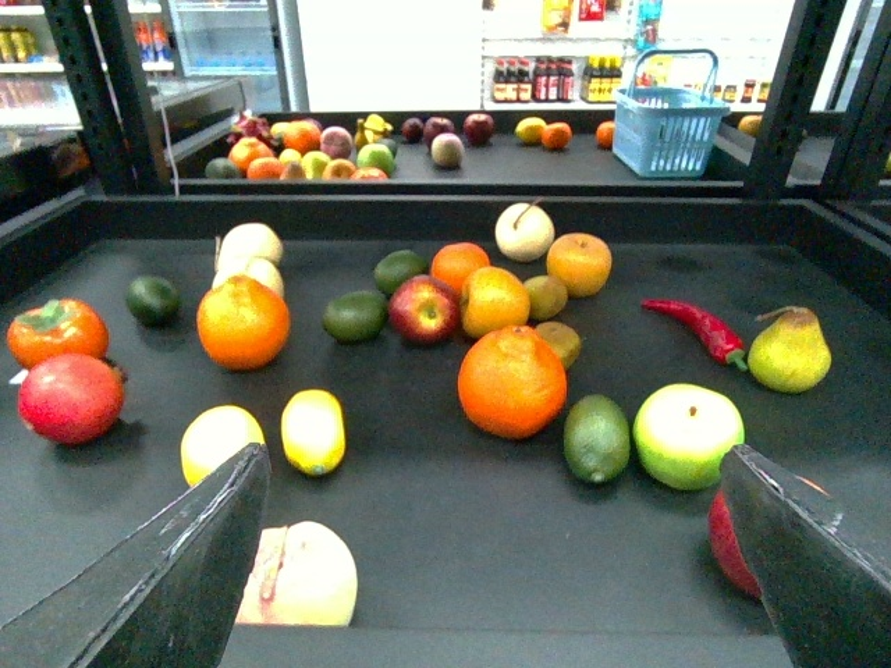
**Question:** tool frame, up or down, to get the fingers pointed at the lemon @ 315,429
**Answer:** In the gripper frame, the vertical direction toward the lemon @ 315,429 is down.

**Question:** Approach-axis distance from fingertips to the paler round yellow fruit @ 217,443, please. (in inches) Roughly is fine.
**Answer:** Roughly 11 in.

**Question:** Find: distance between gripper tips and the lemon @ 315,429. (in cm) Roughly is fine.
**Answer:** That's about 41 cm.

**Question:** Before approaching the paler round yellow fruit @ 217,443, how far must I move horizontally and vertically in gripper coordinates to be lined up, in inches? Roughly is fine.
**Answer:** To line the gripper up with the paler round yellow fruit @ 217,443 in its own frame, it should move 8 in to the left and 9 in down.

